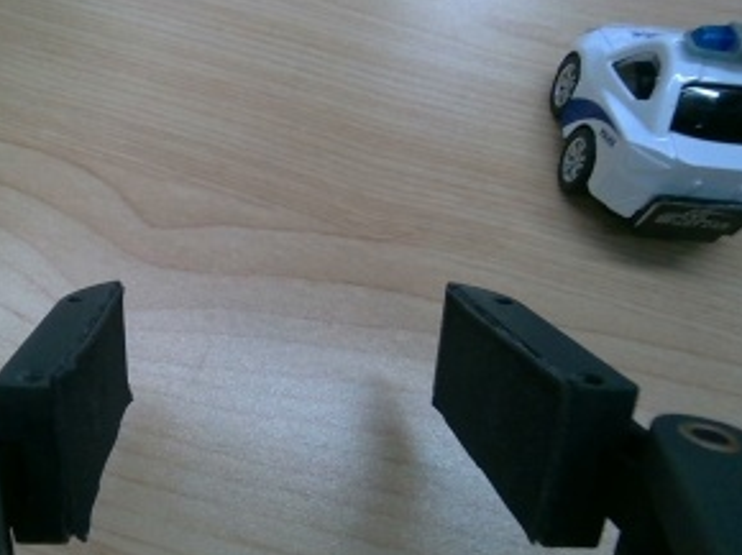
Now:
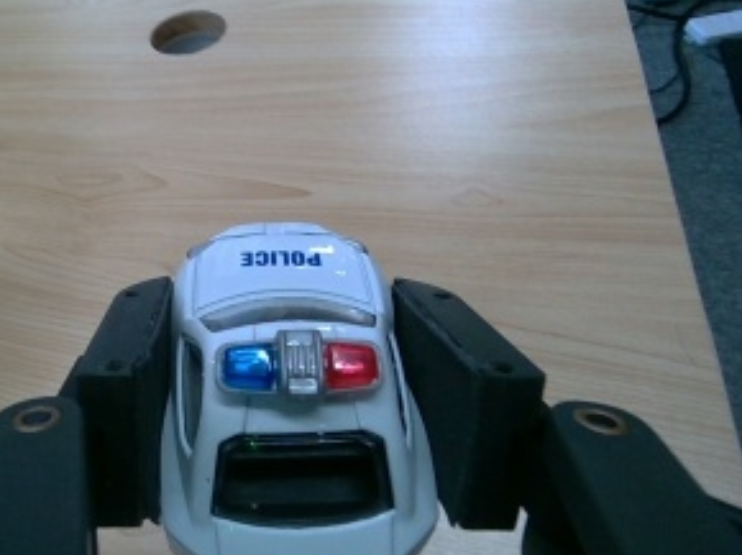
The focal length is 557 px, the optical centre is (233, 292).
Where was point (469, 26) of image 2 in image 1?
out of view
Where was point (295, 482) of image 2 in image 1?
moved
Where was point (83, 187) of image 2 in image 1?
out of view
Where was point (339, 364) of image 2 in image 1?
moved
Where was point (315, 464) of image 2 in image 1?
moved
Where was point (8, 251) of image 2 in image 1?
out of view
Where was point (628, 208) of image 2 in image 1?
out of view
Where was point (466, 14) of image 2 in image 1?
out of view
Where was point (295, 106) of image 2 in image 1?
out of view
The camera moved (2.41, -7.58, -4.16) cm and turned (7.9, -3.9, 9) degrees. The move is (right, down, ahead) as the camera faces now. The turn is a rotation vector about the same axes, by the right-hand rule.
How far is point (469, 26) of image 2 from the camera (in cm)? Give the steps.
Same point in image 1: out of view, so can't triangulate
Depth ≈ 31.4 cm
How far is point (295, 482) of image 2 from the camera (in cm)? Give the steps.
Same point in image 1: it moved, so can't triangulate
Depth ≈ 7.7 cm
